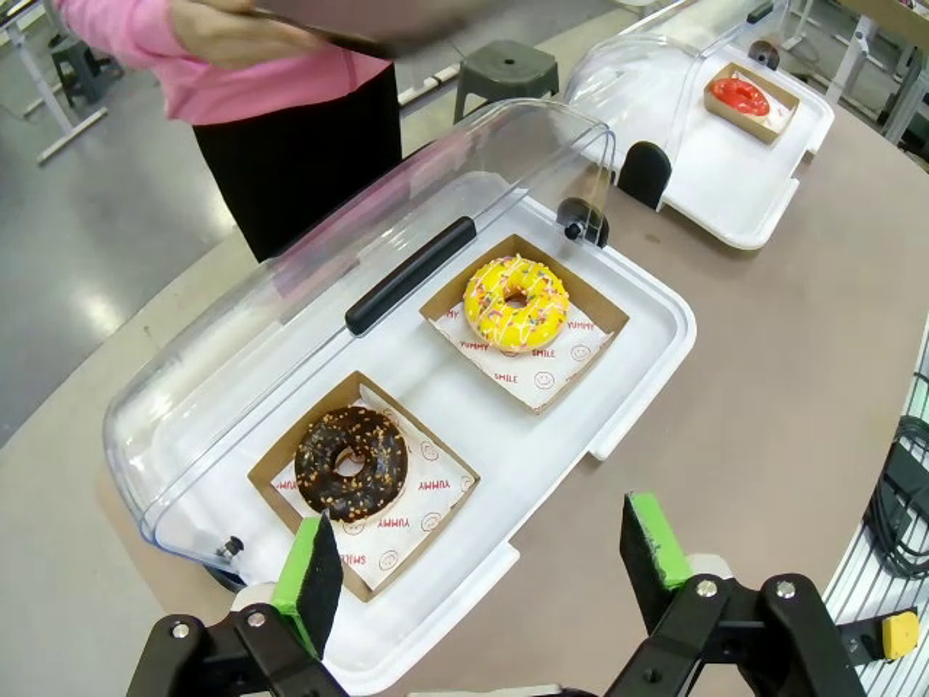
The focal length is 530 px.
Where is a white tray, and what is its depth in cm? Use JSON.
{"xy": [379, 639], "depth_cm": 36.1}
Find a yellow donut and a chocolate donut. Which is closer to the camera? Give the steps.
Yellow donut: at (527, 327), depth ≈ 45.0 cm
Chocolate donut: at (356, 497), depth ≈ 38.4 cm
Depths: 38.4 < 45.0
Closer to the camera: chocolate donut
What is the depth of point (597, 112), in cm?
49.5
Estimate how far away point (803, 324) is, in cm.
48.8
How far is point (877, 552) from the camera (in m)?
0.50
